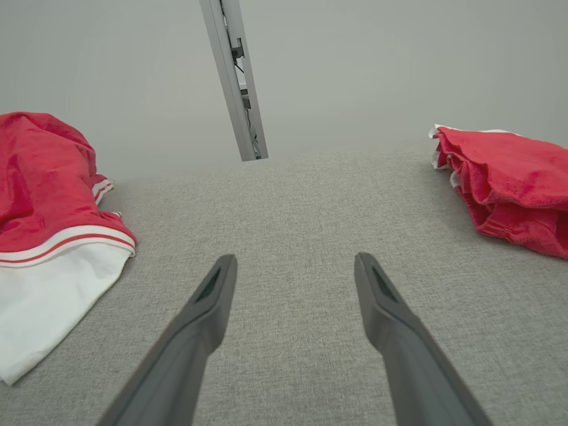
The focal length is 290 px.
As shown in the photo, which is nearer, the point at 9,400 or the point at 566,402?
the point at 566,402

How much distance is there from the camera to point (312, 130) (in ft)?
2.24

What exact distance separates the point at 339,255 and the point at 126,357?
14.8 centimetres

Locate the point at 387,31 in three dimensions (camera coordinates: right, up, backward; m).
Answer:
(0.205, 0.363, -0.569)

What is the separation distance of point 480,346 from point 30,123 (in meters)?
0.42

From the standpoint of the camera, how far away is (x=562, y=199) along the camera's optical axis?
0.17m

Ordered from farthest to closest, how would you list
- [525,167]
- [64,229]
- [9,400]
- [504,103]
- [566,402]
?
[504,103], [64,229], [525,167], [9,400], [566,402]

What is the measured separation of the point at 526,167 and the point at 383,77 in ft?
1.64

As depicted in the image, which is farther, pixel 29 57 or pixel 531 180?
pixel 29 57

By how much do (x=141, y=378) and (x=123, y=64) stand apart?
2.291ft

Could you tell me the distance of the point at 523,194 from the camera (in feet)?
0.58

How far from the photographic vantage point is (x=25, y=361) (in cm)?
17.2

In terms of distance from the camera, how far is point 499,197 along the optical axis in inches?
6.97

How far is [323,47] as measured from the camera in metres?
0.59

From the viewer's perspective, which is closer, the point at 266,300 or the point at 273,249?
the point at 266,300

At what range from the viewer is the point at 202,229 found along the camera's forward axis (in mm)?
263

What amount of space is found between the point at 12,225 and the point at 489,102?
85.4cm

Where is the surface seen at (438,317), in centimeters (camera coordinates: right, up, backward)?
(8.6, -5.8, -15.9)

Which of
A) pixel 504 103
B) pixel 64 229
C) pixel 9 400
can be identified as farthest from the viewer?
pixel 504 103

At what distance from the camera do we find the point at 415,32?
0.57 metres

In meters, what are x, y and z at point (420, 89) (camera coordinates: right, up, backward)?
(0.300, 0.273, -0.629)

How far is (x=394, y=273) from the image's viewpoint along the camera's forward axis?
0.19 metres

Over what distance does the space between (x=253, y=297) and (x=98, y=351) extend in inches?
3.85
